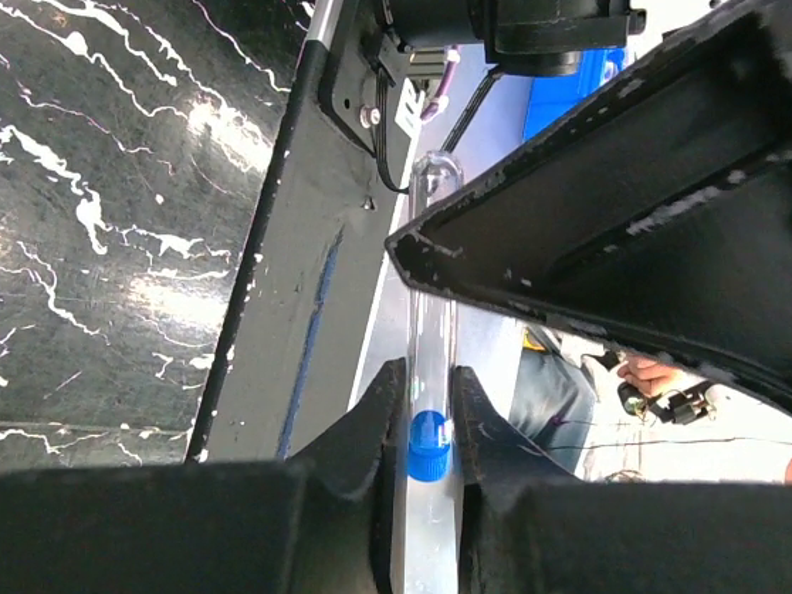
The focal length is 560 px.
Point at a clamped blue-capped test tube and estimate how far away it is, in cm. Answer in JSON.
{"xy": [436, 176], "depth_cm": 11.1}
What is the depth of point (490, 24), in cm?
29.8
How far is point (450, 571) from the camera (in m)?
0.64
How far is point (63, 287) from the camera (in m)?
0.19
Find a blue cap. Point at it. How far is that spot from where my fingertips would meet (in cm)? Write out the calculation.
Where the fingertips would meet: pixel (433, 375), depth: about 14.9 cm
Blue cap: pixel (430, 429), depth: about 15.1 cm
Forward = object depth - fingertip depth = 15.1 - 14.9 = 0.2 cm
Right of the fingertips: about -0.1 cm
Down from the fingertips: about 1.5 cm
Straight-line distance = sqrt(forward^2 + right^2 + down^2) = sqrt(0.2^2 + (-0.1)^2 + 1.5^2) = 1.5 cm
